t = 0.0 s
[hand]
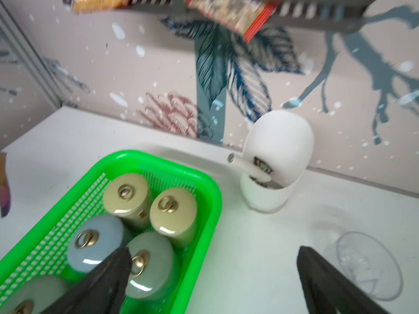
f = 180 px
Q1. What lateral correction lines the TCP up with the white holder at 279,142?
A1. 12.7cm right

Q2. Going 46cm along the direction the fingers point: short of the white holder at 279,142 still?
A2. no

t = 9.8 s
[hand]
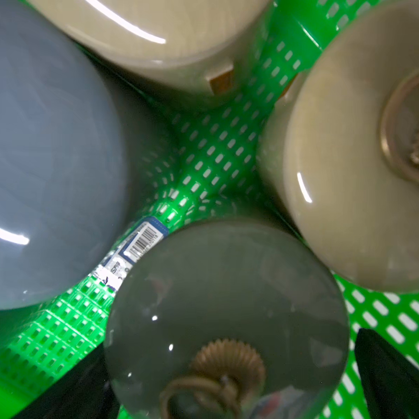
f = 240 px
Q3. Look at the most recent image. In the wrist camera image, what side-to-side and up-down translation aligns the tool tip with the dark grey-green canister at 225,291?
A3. 0.5cm left, then 4.3cm up

